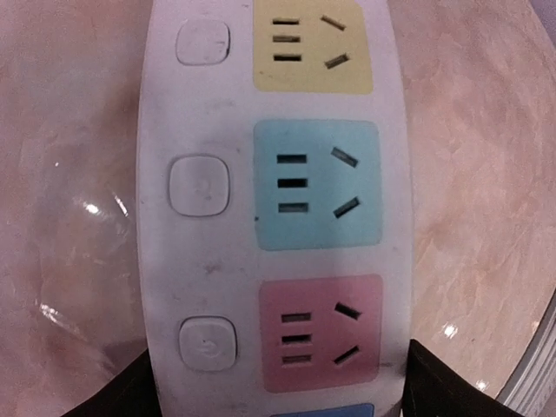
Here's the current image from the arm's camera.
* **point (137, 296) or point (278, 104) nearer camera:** point (278, 104)
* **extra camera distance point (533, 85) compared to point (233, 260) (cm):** 11.7
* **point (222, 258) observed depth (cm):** 7.4
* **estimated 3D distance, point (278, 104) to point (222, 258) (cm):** 4.1
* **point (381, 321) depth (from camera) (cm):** 7.9
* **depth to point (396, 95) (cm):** 8.1
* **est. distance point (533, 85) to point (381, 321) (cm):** 26.8
